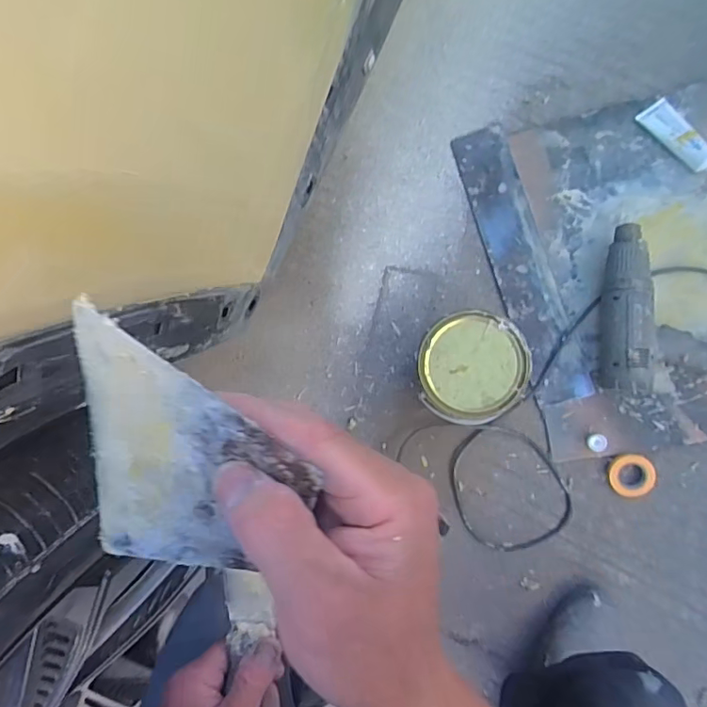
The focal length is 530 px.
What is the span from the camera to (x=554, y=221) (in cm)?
83.6

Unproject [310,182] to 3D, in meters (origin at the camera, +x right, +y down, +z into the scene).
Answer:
(-0.044, -0.175, 0.548)

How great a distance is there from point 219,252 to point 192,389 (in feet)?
0.737

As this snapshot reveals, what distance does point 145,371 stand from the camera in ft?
0.547

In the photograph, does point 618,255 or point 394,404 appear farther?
point 394,404

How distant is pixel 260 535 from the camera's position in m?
0.168

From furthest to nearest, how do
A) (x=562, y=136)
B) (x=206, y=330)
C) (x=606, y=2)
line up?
(x=606, y=2) > (x=562, y=136) > (x=206, y=330)

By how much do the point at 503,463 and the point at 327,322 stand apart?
0.369m

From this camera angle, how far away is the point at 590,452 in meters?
0.806

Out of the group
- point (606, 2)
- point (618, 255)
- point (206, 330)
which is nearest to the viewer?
point (206, 330)

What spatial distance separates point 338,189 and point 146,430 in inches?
30.74

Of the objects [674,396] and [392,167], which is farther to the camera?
[392,167]

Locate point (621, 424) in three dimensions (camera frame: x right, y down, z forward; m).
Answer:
(0.414, 0.109, 0.805)

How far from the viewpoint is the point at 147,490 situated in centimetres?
20.8

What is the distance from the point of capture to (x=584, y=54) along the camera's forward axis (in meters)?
0.862

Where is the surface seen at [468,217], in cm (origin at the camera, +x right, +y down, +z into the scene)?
(18.9, -22.2, 87.2)

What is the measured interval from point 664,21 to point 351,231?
1.993 feet

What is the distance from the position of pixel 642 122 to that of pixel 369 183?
430mm

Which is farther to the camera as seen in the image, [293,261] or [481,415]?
[293,261]

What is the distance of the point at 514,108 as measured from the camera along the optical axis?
2.846 ft

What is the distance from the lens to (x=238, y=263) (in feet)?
1.349

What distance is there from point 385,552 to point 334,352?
0.723m

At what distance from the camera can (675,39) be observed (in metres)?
0.851
